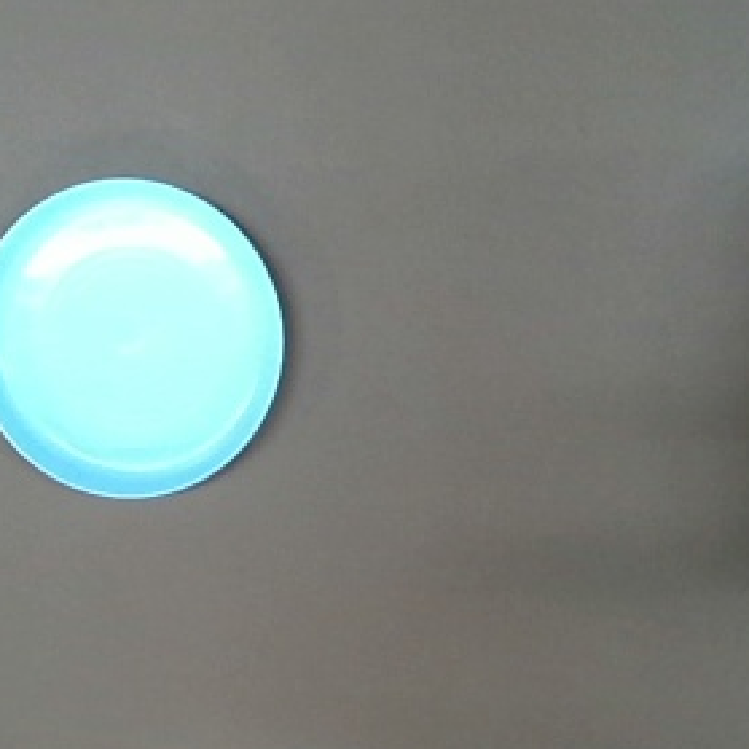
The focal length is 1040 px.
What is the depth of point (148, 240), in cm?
60.5
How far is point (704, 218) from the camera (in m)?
0.585
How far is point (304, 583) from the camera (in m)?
0.636
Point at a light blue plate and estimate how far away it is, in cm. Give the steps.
Pixel: (127, 334)
Opposite edges: (127, 181), (127, 497)
Size in the image = 497 - 181 = 316 px
True size ≈ 18.4 cm
Depth = focal length * true size / size in the image = 1040 * 18.4 / 316 = 60.6 cm
